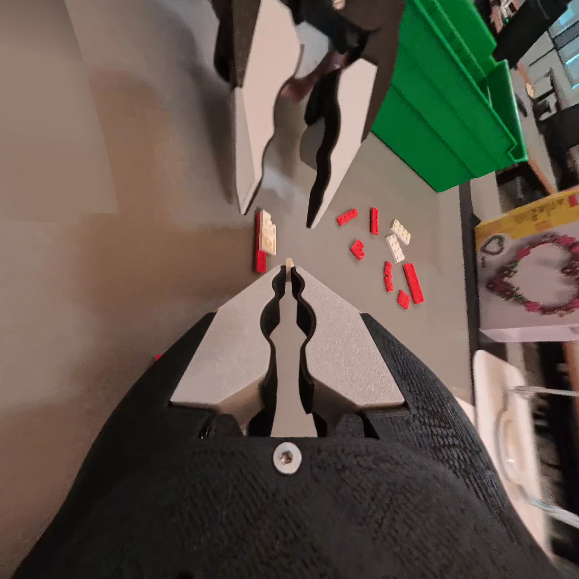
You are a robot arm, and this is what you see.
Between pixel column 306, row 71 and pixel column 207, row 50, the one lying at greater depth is pixel column 207, row 50.
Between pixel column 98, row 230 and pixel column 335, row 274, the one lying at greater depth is pixel column 335, row 274.
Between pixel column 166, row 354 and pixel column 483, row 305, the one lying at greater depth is pixel column 483, row 305.
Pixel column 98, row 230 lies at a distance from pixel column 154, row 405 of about 11.9 cm.
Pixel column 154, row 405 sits 6.4 cm from the camera.
